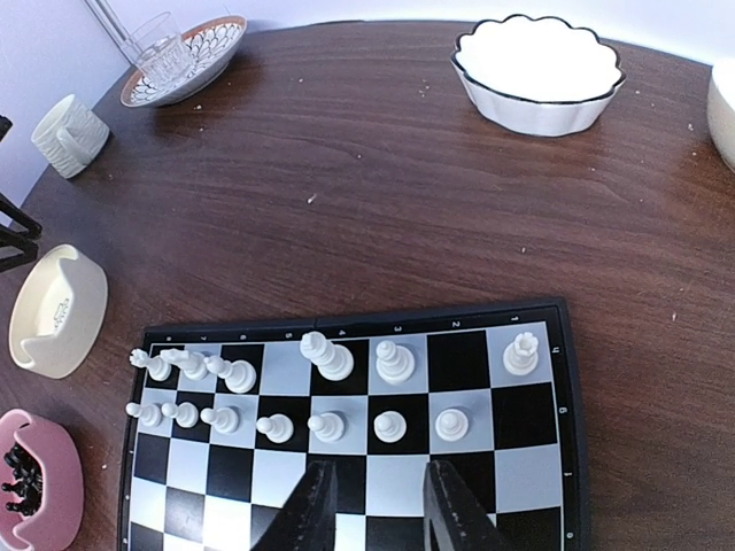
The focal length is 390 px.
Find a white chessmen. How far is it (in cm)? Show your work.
Location: (333, 358)
Edges: (316, 365), (336, 345)
Apparent size = sqrt((336 - 316)^2 + (365 - 345)^2) = 28 px
Actual size ≈ 1.4 cm
Depth = focal length * actual size / apparent size = 390 * 1.4 / 28 = 19.5 cm
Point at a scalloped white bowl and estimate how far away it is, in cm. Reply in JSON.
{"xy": [542, 77], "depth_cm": 29.2}
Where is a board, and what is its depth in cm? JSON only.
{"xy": [202, 488], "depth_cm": 18.8}
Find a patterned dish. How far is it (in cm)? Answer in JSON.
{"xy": [213, 40], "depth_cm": 48.2}
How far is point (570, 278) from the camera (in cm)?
21.6
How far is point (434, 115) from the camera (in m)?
0.307
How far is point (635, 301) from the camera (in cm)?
19.8
